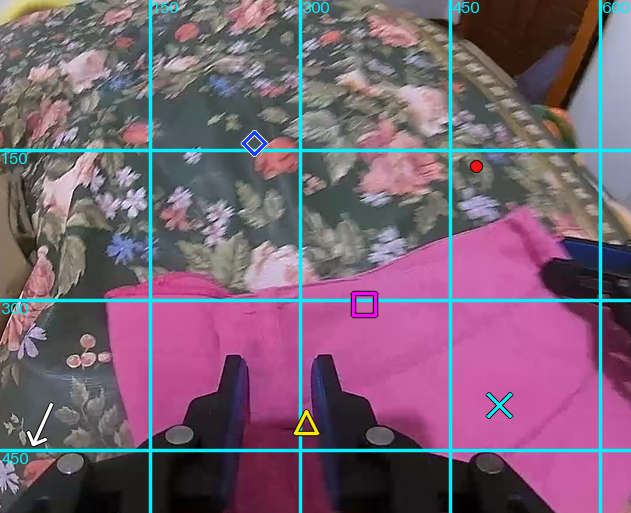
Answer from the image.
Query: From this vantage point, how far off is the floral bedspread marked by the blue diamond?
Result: 7.8 inches.
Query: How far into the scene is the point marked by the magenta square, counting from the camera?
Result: 5.7 inches.
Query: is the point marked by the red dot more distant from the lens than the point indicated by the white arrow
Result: Yes.
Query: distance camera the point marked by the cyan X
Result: 4.9 inches.
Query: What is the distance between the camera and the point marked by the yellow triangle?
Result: 4.4 inches.
